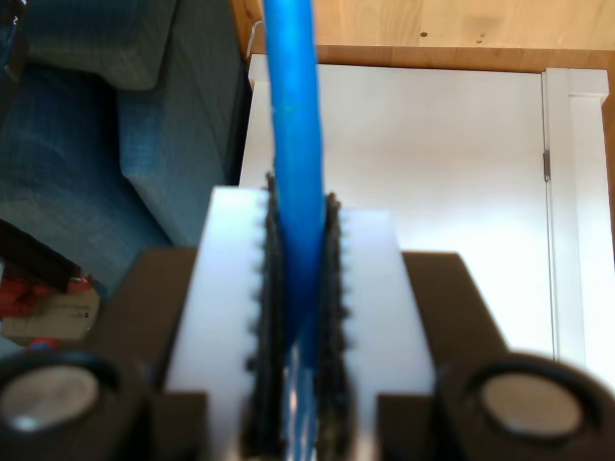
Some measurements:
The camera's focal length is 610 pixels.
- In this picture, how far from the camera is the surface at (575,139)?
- 1763 mm
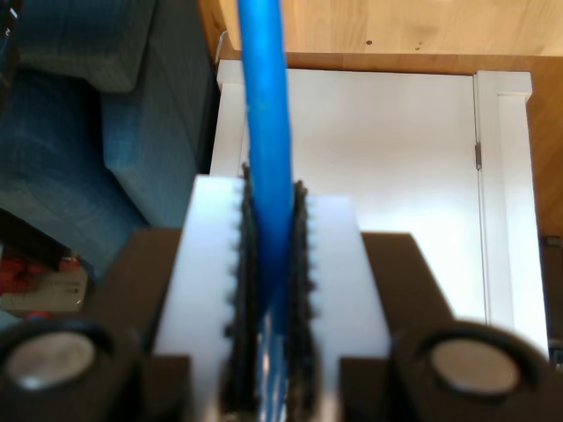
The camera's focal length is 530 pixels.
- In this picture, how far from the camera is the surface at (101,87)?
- 1063 mm
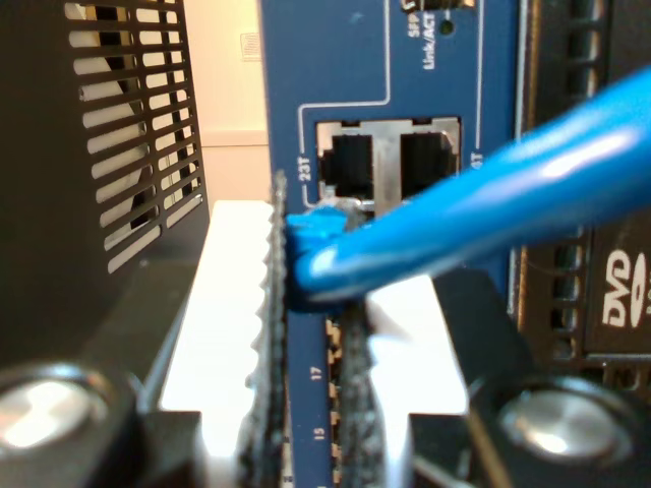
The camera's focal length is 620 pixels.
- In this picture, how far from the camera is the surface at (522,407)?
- 61 mm
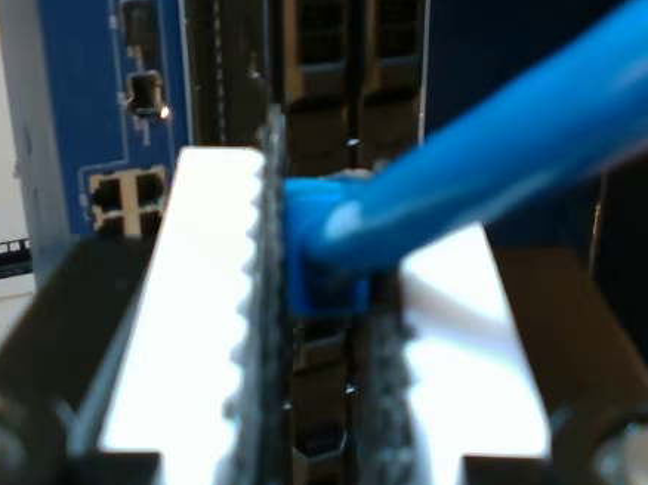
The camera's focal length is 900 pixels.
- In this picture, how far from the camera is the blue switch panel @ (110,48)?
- 293 mm
